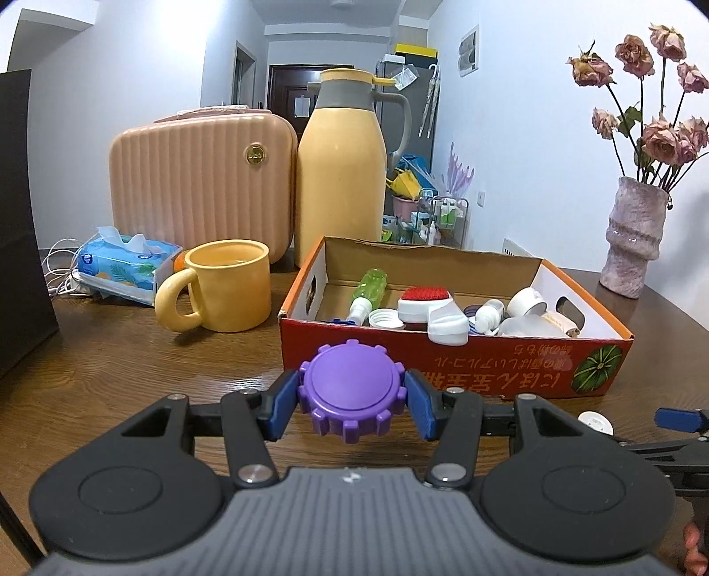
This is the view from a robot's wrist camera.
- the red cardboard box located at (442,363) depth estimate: 9.5 in.
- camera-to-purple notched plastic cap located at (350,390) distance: 5.3 in.
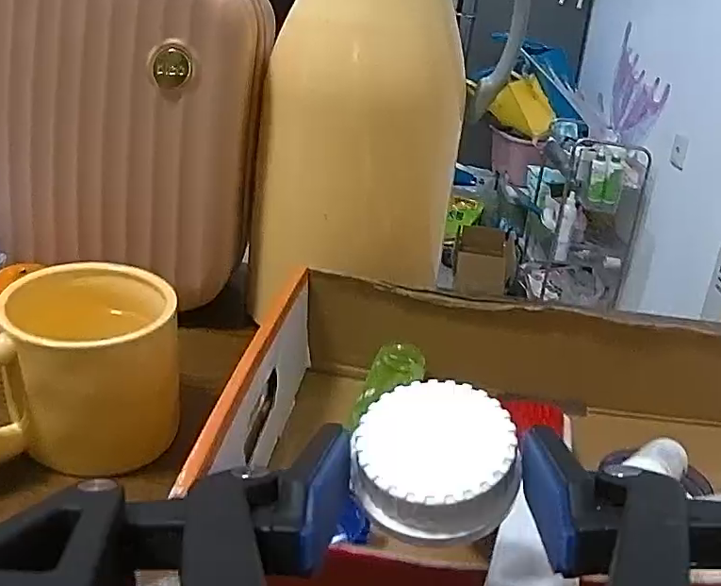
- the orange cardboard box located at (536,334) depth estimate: 16.6 in.
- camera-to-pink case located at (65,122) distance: 16.6 in.
